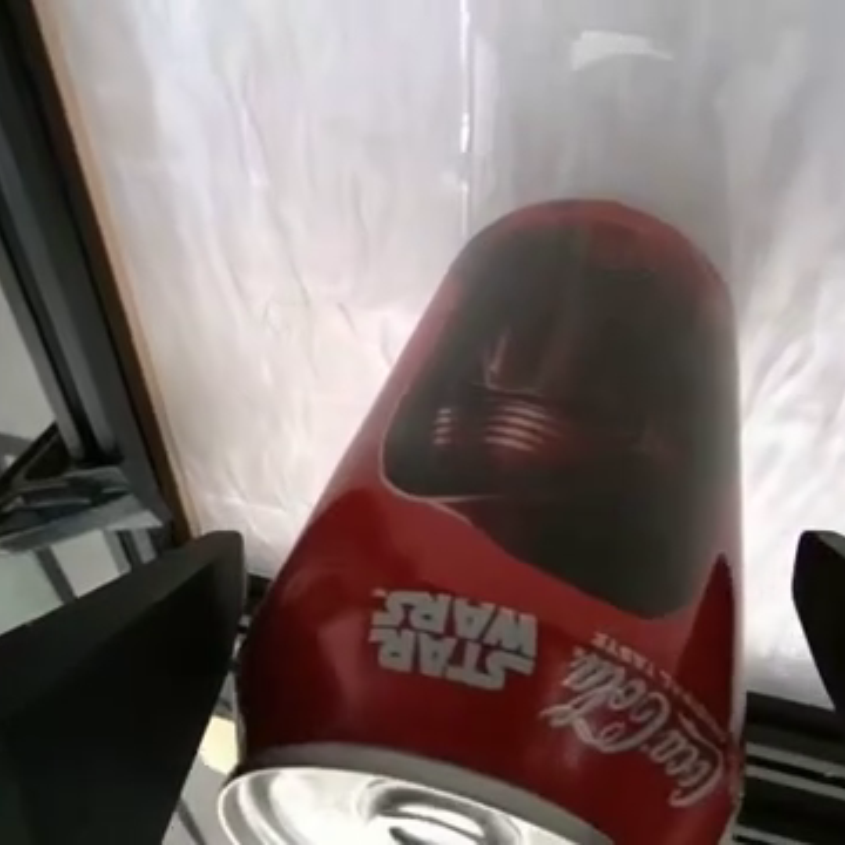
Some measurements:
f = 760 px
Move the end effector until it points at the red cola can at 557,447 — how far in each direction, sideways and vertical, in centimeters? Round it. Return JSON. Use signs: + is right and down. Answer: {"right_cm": 1, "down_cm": -2}
